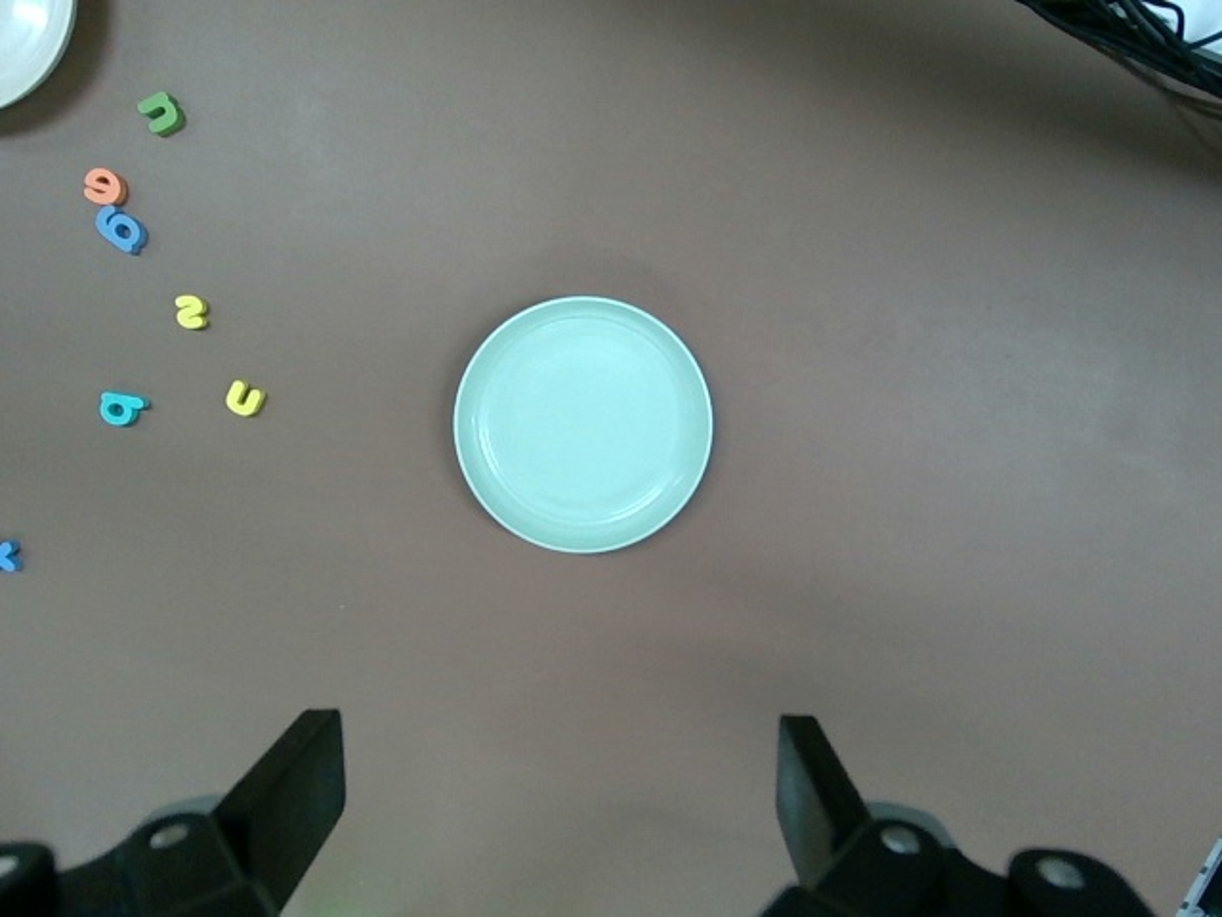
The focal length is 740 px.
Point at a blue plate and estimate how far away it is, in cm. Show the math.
Location: (583, 409)
Edge pixels: (455, 425), (711, 425)
Size in the image = 711 - 455 = 256 px
Real size ≈ 19.9 cm
Depth = focal length × real size / size in the image = 740 × 19.9 / 256 = 57.5 cm
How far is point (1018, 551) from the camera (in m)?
0.625
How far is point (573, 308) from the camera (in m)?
0.567
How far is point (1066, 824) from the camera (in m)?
0.669
